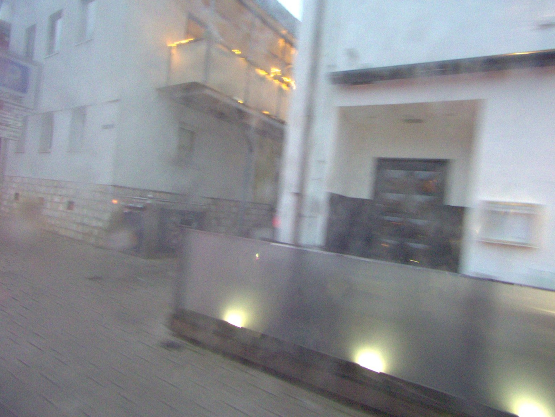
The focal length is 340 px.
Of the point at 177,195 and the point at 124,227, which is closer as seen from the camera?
the point at 124,227

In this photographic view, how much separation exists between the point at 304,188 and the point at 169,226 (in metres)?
5.42

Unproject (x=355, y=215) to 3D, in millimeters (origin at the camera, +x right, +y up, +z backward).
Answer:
(1367, -119, -5981)

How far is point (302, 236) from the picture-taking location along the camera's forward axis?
5358 millimetres

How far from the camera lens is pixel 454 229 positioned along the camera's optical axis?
5247 millimetres

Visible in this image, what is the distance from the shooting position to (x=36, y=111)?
21.4 feet

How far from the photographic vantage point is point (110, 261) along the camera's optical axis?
785cm

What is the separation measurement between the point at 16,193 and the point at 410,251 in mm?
12528

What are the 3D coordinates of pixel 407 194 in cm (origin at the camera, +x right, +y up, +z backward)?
(217, 22, -572)

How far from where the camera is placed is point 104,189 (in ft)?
27.1

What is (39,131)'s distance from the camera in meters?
10.7

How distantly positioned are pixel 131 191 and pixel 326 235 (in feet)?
17.8

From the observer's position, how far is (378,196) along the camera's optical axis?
5.87 metres

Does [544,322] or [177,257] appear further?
[177,257]

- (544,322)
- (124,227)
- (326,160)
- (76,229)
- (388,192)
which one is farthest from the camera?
(76,229)

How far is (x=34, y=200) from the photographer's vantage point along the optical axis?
10.7m

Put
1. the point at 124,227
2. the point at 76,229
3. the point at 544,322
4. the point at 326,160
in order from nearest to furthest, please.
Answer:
the point at 544,322 → the point at 326,160 → the point at 124,227 → the point at 76,229

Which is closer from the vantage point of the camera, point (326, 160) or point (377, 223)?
point (326, 160)

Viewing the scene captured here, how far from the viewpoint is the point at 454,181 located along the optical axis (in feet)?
17.5

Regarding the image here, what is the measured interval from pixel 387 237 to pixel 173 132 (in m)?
6.33

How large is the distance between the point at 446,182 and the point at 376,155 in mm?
1175

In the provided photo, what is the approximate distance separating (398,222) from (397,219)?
0.10 metres

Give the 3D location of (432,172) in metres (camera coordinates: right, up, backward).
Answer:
(2.50, 0.56, -5.55)
